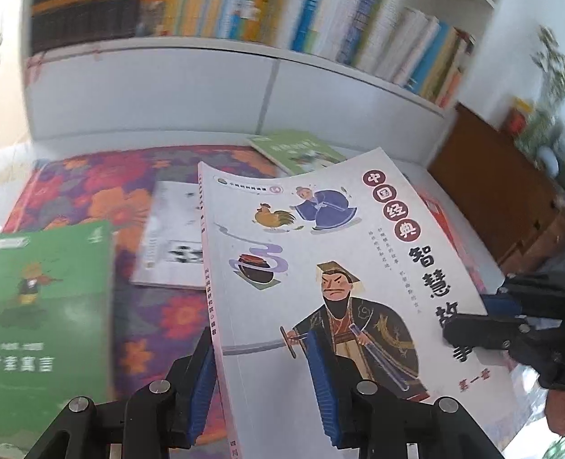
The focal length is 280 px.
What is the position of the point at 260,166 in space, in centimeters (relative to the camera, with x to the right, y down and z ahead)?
(-3.6, -10.4, 44.7)

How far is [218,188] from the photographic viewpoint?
181 mm

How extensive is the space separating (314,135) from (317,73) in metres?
0.149

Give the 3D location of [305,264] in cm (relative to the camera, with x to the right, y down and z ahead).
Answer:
(1.4, 2.0, 15.9)

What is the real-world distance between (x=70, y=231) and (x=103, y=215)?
6.8 centimetres

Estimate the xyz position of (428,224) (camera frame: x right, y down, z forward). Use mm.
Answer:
(102, -6, 177)

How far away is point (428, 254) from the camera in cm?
16.4

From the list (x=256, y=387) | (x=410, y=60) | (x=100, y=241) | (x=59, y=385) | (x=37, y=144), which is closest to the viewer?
(x=256, y=387)

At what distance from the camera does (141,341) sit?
20.4cm

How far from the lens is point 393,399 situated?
0.211 ft

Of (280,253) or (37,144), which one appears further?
(37,144)

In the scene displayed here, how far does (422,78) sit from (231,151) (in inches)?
20.72

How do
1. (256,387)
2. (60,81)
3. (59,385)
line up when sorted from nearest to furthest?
(256,387), (59,385), (60,81)

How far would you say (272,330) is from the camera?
4.88 inches

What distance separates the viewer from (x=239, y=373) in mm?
103

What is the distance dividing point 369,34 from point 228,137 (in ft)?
1.289

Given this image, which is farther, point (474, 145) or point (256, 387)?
point (474, 145)

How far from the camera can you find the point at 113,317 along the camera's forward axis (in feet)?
0.687

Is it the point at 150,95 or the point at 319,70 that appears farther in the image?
the point at 319,70

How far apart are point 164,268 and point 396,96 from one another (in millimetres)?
607

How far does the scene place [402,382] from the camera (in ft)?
0.402

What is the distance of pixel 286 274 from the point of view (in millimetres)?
150

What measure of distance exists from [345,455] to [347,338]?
0.061m
